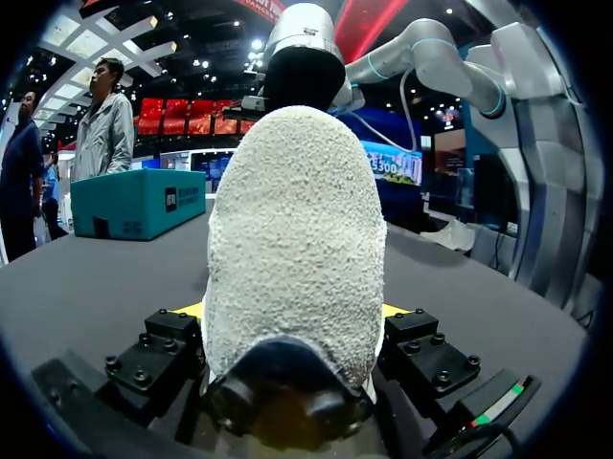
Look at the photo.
Question: what is distance of pixel (210,120) to the camera
Answer: The camera is separated from pixel (210,120) by 4.60 metres.

Question: what is distance of pixel (196,78) to the camera
Answer: The camera is separated from pixel (196,78) by 3.77 metres.

Question: what is distance of pixel (468,240) to the camera
Answer: The camera is separated from pixel (468,240) by 1.37 metres.

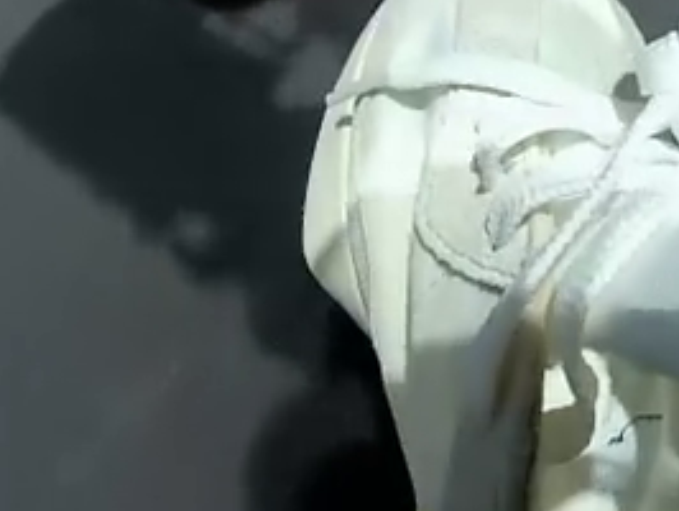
Question: what is distance of pixel (670,3) to the camera
Answer: The camera is separated from pixel (670,3) by 0.27 metres.

Question: what is distance of pixel (271,187) to the camera
Answer: The camera is separated from pixel (271,187) by 0.26 metres.

Question: what is distance of pixel (287,152) to the camera
Answer: The camera is separated from pixel (287,152) by 0.26 metres.

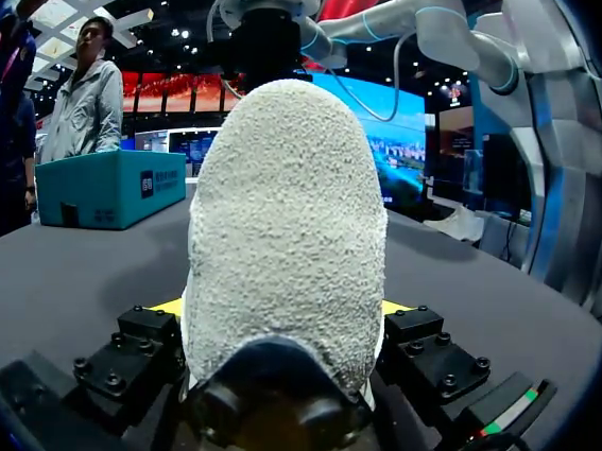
Question: what is distance of pixel (161,174) to the camera
Answer: The camera is separated from pixel (161,174) by 0.45 metres.

Question: what is distance of pixel (141,153) to the camera
Answer: The camera is separated from pixel (141,153) by 0.34 metres.

Question: what is distance of pixel (444,90) to the camera
Answer: The camera is separated from pixel (444,90) by 3.85 metres.

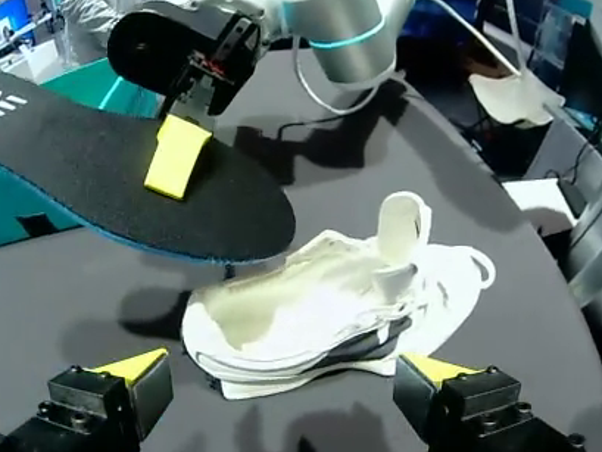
Question: what is distance of pixel (165,284) to the camera
Answer: The camera is separated from pixel (165,284) by 0.33 metres.

Question: what is distance of pixel (327,449) to the camera
Answer: The camera is separated from pixel (327,449) by 0.22 metres.

Question: what is distance of pixel (555,175) to the camera
Answer: The camera is separated from pixel (555,175) by 0.87 metres.

